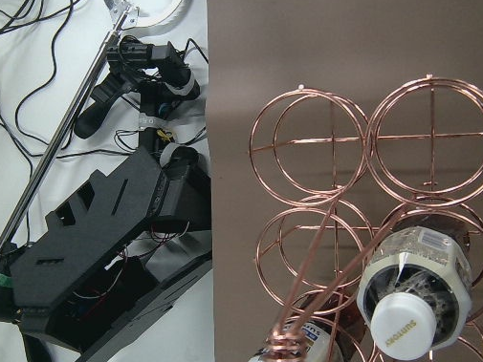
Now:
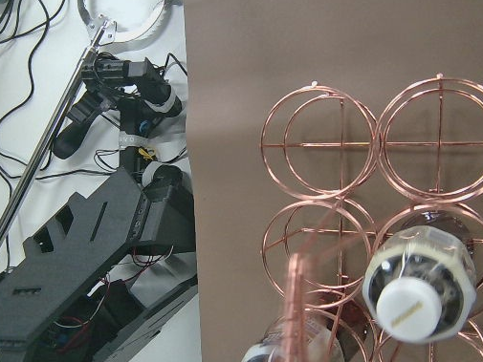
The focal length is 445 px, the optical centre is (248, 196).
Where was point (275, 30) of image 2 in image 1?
[294, 17]
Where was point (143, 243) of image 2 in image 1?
[162, 218]
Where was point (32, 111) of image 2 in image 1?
[54, 91]
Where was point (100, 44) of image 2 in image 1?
[123, 28]
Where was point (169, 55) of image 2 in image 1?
[189, 41]
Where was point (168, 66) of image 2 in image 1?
[188, 51]
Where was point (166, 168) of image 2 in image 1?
[184, 149]
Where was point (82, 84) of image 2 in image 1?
[105, 66]
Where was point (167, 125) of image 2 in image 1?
[185, 108]
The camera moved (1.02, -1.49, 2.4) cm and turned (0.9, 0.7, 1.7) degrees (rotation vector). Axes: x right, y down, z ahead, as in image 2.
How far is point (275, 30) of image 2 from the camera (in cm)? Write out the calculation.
Match in image 1: (294, 17)
Lens distortion: small
Corrected for the turn = (294, 17) rotated by (-0.9, -0.7, -1.7) degrees = (283, 24)
Parallax in x = 283 - 275 = 8 px, too small to triangulate
Depth by eye ≈ 46.7 cm
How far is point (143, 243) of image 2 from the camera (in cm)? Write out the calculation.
Match in image 1: (162, 218)
Lens distortion: small
Corrected for the turn = (162, 218) rotated by (-0.9, -0.7, -1.7) degrees = (157, 228)
Parallax in y = 228 - 243 = -15 px
Pixels from centre = 228 - 196 = 32 px
Depth = (focal length × move down - pixels from centre × move ahead) / parallax = (445 × (-1.49) - 32 × 2.4) / (-15) = (-663.05 - 76.8) / (-15) = -739.85 / (-15) = 49.3 cm
